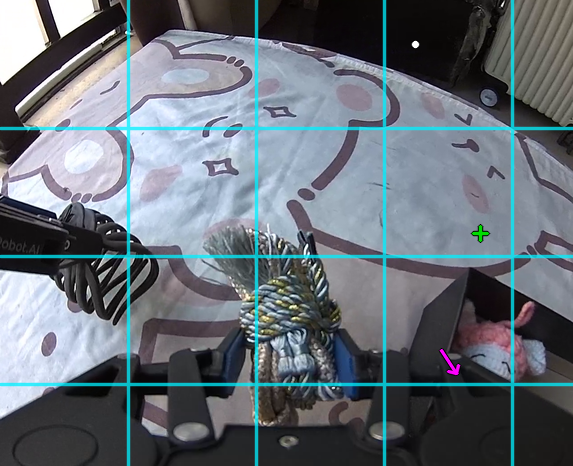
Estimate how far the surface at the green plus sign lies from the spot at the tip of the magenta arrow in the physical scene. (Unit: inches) 9.5 inches
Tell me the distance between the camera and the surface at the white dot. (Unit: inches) 24.9 inches
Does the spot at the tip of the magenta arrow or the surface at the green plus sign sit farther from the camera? the surface at the green plus sign
